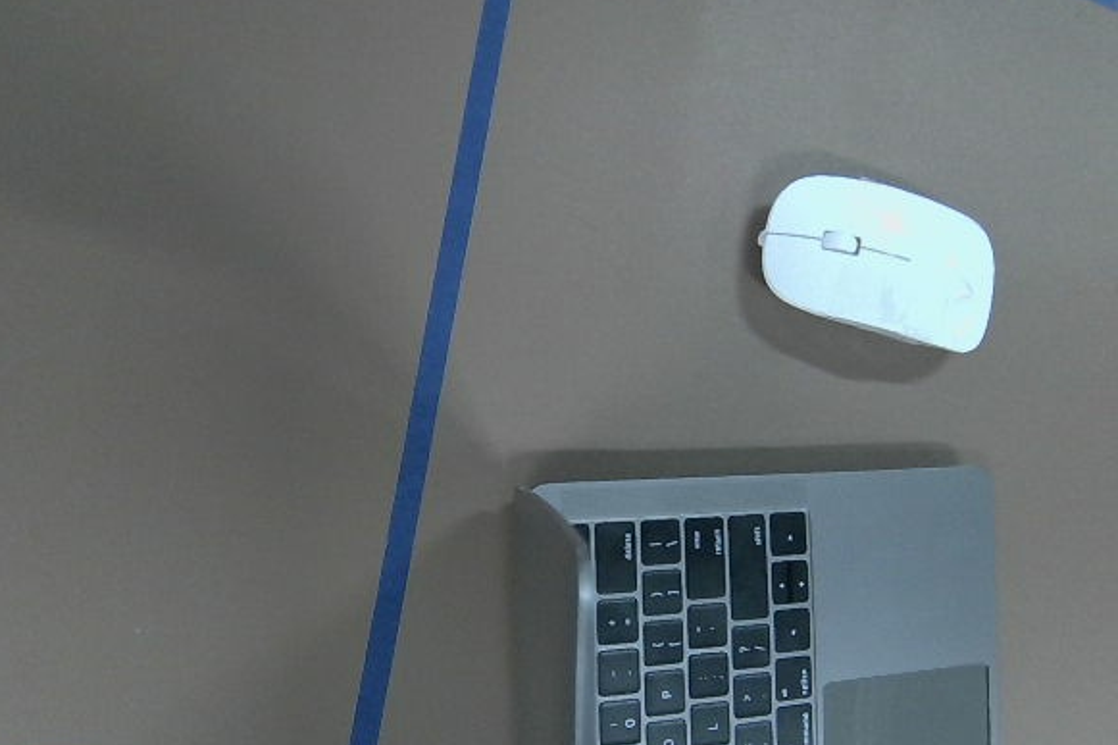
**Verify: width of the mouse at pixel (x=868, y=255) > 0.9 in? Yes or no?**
Yes

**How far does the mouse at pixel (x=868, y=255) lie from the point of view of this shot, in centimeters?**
The mouse at pixel (x=868, y=255) appears at a camera distance of 35.8 cm.

